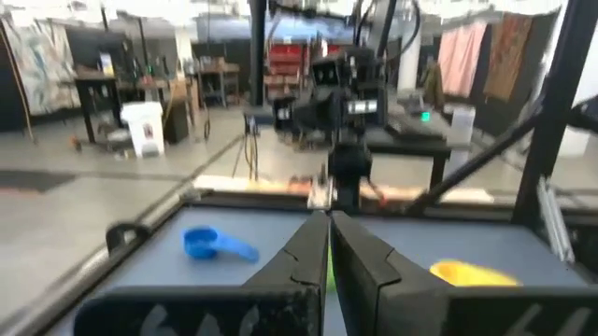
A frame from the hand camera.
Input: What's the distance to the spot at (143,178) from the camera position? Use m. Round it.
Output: It's about 3.09 m away.
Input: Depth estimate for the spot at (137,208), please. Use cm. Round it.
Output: The spot at (137,208) sits about 248 cm away.
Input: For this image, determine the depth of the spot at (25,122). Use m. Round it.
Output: It's roughly 4.40 m from the lens.
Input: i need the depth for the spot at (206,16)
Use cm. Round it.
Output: 470 cm from the camera.
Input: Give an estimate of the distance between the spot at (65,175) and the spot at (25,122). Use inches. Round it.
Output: Straight line: 86 in.
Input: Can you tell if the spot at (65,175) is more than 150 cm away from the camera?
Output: Yep.
